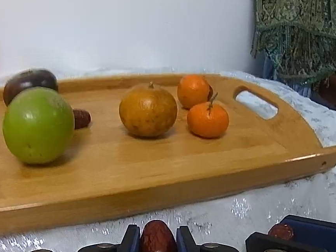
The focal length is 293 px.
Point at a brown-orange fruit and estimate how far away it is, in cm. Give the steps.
Position in the image: (148, 110)
Edges: (119, 110), (177, 110)
Span in pixels = 177 − 119 = 58 px
Real span ≈ 5.3 cm
Depth = focal length × real span ÷ span in pixels = 293 × 5.3 ÷ 58 = 26.8 cm
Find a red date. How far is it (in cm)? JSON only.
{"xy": [157, 245], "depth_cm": 13.2}
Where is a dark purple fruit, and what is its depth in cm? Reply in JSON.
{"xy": [30, 80], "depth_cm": 28.9}
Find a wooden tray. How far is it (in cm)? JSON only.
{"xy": [122, 184], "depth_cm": 18.1}
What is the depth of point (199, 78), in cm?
33.3
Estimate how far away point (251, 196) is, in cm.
22.1
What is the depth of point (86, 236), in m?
0.176
